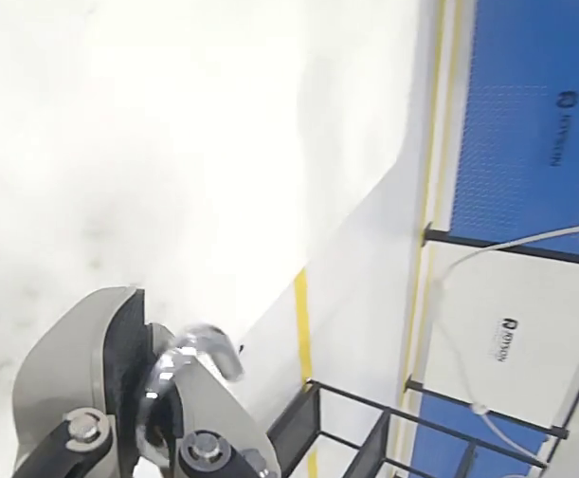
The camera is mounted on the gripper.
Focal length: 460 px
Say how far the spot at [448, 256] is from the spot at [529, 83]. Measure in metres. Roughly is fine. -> 1.15 meters
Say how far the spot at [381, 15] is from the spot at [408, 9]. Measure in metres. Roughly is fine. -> 0.07 meters
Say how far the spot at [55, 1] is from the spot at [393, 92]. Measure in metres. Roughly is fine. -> 0.39 meters
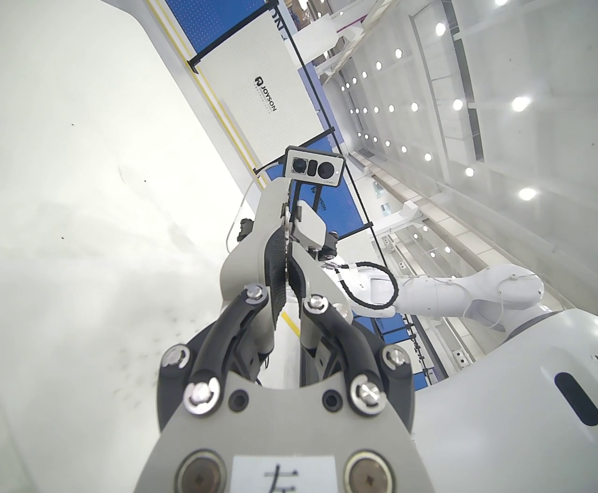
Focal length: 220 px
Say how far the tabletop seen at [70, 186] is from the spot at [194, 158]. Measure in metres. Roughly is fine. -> 0.27 meters
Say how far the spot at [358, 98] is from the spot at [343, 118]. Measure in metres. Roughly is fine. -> 0.90 meters
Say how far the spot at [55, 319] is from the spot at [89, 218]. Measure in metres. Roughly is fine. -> 0.10 meters
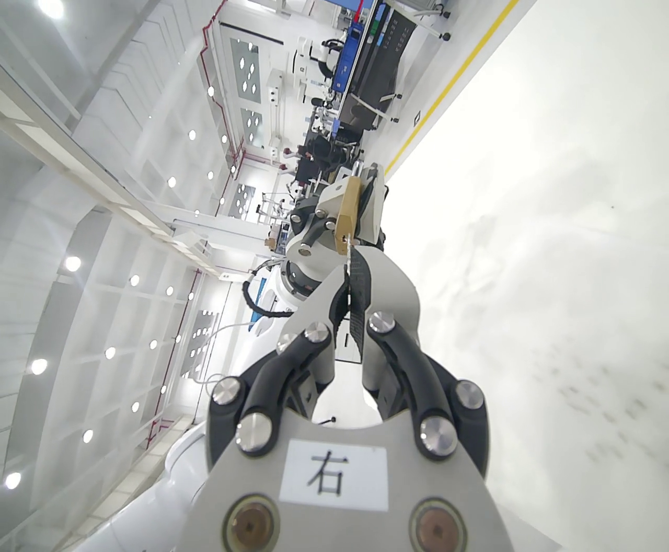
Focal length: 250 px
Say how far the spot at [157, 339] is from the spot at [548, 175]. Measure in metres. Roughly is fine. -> 6.82 meters
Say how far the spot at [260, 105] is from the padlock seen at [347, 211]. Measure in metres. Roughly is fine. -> 7.29 meters
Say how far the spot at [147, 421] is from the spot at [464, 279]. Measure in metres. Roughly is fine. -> 7.55 meters
